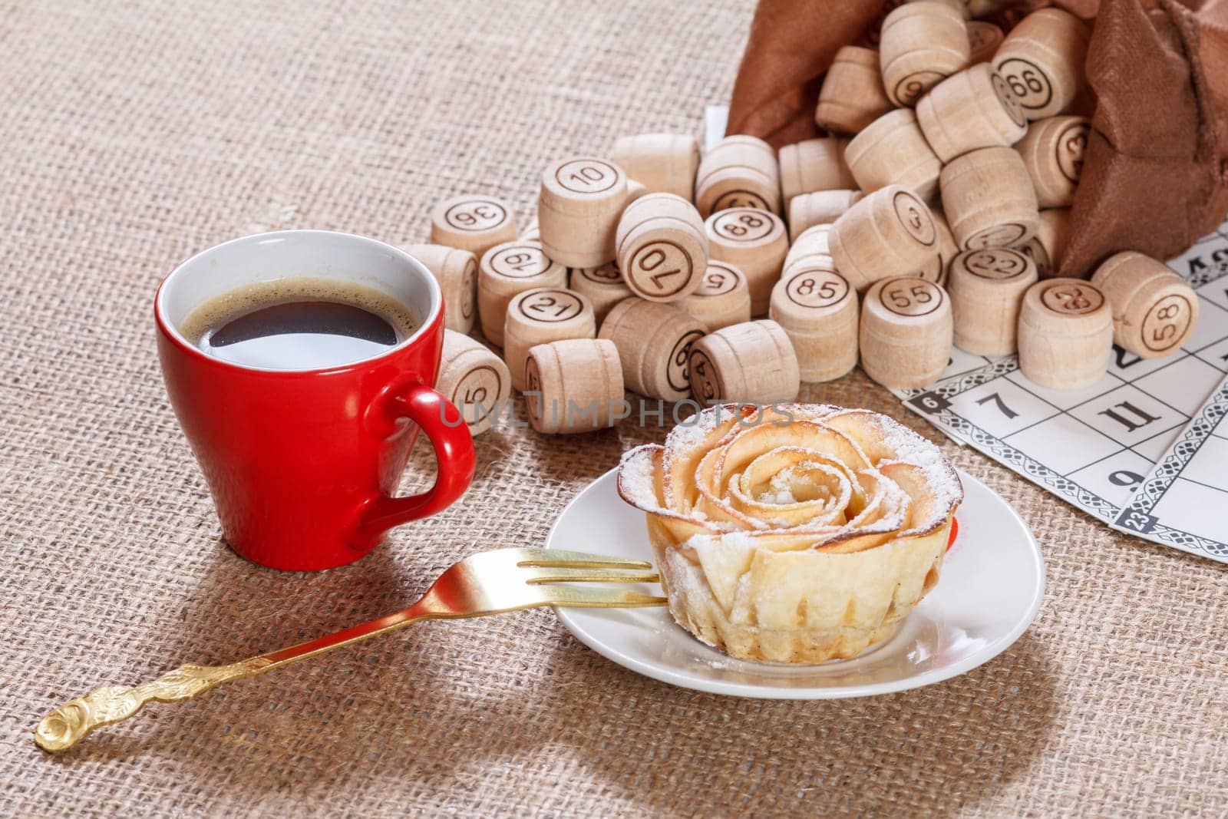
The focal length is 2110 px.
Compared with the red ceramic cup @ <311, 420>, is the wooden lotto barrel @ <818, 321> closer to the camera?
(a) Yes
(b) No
(b)
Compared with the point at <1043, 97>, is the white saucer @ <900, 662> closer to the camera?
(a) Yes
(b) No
(a)
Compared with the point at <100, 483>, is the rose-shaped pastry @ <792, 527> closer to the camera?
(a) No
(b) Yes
(b)
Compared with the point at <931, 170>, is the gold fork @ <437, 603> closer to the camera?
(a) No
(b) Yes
(b)
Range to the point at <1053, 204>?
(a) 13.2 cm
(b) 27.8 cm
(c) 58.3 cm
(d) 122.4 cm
(c)
